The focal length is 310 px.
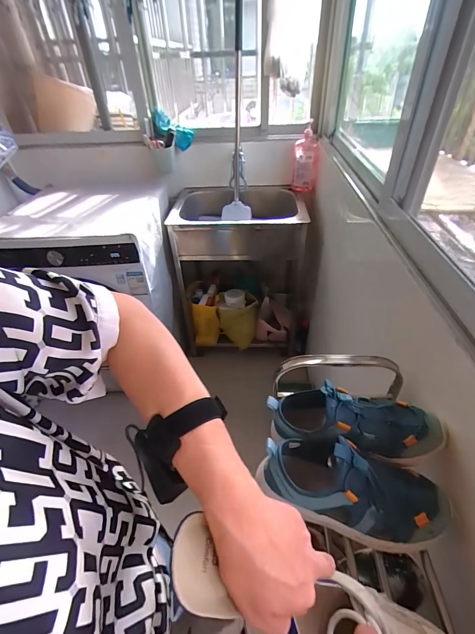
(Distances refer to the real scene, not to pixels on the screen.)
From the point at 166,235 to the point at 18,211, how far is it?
1.874 feet

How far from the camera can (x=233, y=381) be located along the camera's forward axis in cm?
177.9

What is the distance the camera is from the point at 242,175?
1.369 metres

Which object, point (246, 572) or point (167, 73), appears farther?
point (167, 73)

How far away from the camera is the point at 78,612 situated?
0.181 meters

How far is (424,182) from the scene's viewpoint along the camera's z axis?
57.7 cm

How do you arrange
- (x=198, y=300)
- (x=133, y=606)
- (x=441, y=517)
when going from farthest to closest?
(x=198, y=300)
(x=441, y=517)
(x=133, y=606)

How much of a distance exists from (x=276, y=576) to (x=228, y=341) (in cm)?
147.4

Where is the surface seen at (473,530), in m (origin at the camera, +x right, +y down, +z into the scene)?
(0.388, 0.350, 0.511)

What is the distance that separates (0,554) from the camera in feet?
0.514

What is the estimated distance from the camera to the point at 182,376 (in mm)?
289

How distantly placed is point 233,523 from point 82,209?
1.345 meters

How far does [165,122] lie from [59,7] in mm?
769

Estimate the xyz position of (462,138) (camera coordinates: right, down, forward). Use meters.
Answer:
(1.077, -0.851, 1.488)

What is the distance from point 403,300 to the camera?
4.542 ft

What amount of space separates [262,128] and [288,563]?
57.09 inches

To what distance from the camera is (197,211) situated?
5.066 feet

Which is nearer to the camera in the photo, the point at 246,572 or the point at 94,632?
the point at 94,632

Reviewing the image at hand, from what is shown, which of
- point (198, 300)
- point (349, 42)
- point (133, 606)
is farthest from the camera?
point (198, 300)

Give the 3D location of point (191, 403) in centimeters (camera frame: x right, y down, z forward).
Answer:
(-4.1, 7.7, 27.8)

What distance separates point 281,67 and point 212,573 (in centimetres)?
125.9

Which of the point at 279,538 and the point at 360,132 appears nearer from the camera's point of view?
the point at 279,538

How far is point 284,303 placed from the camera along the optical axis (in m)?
1.756
